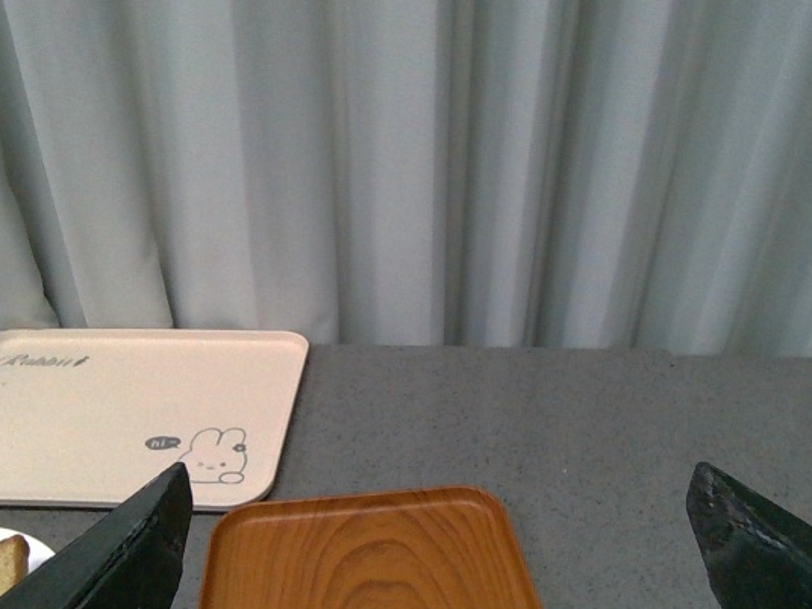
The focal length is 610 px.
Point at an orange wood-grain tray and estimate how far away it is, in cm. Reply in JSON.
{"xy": [399, 593], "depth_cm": 40.1}
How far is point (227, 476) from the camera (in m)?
0.500
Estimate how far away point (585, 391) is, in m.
0.611
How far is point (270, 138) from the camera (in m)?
0.572
